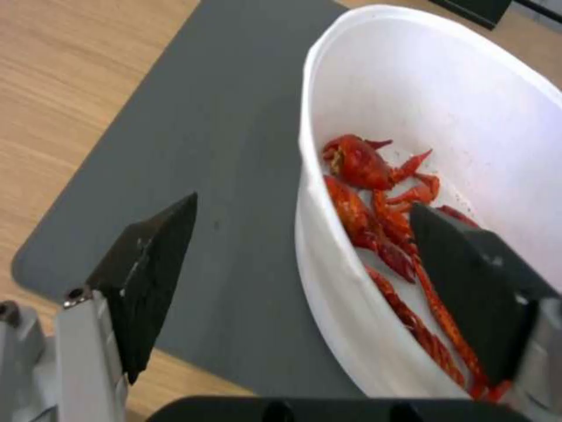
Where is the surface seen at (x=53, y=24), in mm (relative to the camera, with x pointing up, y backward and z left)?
(137, -275, 222)

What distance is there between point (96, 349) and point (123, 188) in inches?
6.82

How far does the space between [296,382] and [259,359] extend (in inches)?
1.05

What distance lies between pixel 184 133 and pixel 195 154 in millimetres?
20

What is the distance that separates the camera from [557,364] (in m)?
0.068

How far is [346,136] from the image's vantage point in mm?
237

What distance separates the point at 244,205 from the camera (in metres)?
0.234

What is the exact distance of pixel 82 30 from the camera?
0.919 ft

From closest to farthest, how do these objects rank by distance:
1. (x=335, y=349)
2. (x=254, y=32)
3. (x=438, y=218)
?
(x=438, y=218) → (x=335, y=349) → (x=254, y=32)

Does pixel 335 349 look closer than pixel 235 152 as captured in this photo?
Yes

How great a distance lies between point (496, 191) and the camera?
9.34 inches

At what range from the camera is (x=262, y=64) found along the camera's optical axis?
32.2cm

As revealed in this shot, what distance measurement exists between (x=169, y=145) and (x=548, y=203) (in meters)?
0.303

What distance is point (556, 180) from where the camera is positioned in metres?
0.212

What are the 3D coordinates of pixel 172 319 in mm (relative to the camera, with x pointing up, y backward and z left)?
(-53, -184, 70)

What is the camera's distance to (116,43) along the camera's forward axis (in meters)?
0.283

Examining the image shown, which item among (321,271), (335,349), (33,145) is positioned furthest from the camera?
(33,145)

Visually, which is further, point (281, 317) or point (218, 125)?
point (218, 125)

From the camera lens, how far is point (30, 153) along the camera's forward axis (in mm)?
210

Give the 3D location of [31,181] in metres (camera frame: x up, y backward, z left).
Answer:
(0.016, -0.200, 0.178)

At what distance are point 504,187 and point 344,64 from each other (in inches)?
6.13

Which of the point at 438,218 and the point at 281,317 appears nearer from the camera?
the point at 438,218

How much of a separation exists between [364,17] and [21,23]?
0.312m
